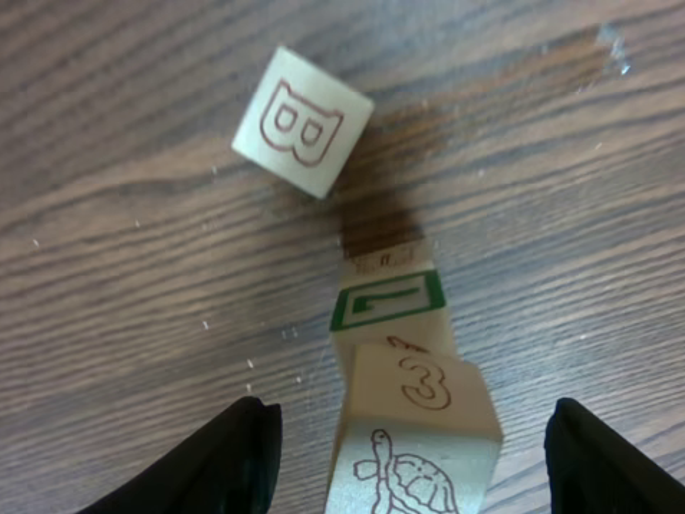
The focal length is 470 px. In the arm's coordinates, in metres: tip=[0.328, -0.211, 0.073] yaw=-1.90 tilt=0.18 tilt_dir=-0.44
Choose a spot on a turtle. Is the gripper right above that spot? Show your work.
Turtle: at (415, 490)
Spot straight below the gripper: (391, 424)
Offset right in the image ≈ 0.004 m
Offset up in the image ≈ -0.007 m
Image right, in the arm's axes = (cos(yaw), sin(yaw)) = (cos(-1.90), sin(-1.90)) = (-0.323, -0.946)
Image up, in the arm's axes = (-sin(yaw), cos(yaw)) = (0.946, -0.323)
Move = offset right * image right + offset up * image up = 0.004 * (-0.323, -0.946) + (-0.007) * (0.946, -0.323) = (-0.008, -0.002) m
Goal = tip + move = (0.328, -0.211) + (-0.008, -0.002) = (0.320, -0.213) m
Distance to move = sqrt((-0.008)^2 + (-0.002)^2) = 0.008 m
Lined up (within 0.02 m)? 0.008 < 0.02, so yes
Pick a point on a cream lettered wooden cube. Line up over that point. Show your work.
Cream lettered wooden cube: at (306, 115)
Spot straight below the gripper: (391, 424)
Offset right in the image ≈ -0.023 m
Offset up in the image ≈ 0.061 m
Image right, in the arm's axes = (cos(yaw), sin(yaw)) = (cos(-1.90), sin(-1.90)) = (-0.323, -0.946)
Image up, in the arm's axes = (-sin(yaw), cos(yaw)) = (0.946, -0.323)
Move = offset right * image right + offset up * image up = -0.023 * (-0.323, -0.946) + 0.061 * (0.946, -0.323) = (0.065, 0.002) m
Goal = tip + move = (0.328, -0.211) + (0.065, 0.002) = (0.393, -0.209) m
Distance to move = sqrt(0.065^2 + 0.002^2) = 0.065 m
Lined up to begin with (within 0.02 m)? 0.065 >= 0.02, so no
